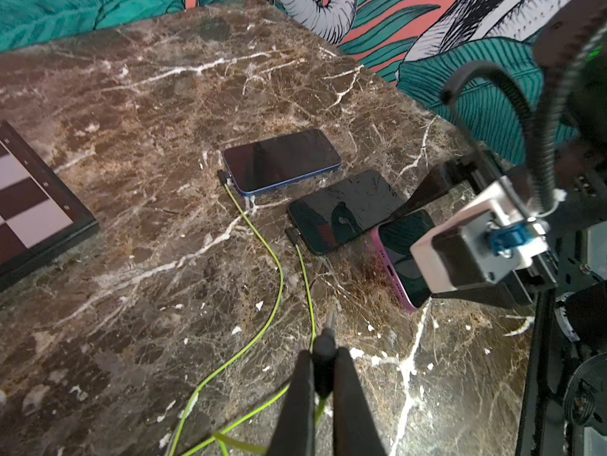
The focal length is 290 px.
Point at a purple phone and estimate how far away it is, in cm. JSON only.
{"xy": [396, 260], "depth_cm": 24.5}
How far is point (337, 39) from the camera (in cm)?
68.1
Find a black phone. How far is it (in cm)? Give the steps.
Position in the image: (332, 215)
Edge pixels: (334, 184), (360, 233)
Apparent size = √((360 - 334)² + (233 - 184)²) = 55 px
Physical size ≈ 7.1 cm
Distance = focal length · physical size / apparent size = 290 · 7.1 / 55 = 37.4 cm
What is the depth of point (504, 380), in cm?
29.8
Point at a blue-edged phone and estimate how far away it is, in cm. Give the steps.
Position in the image: (266, 164)
Edge pixels: (230, 173), (334, 148)
Apparent size = √((334 - 230)² + (173 - 148)²) = 107 px
Physical size ≈ 14.5 cm
Distance = focal length · physical size / apparent size = 290 · 14.5 / 107 = 39.3 cm
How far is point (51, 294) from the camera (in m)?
0.240
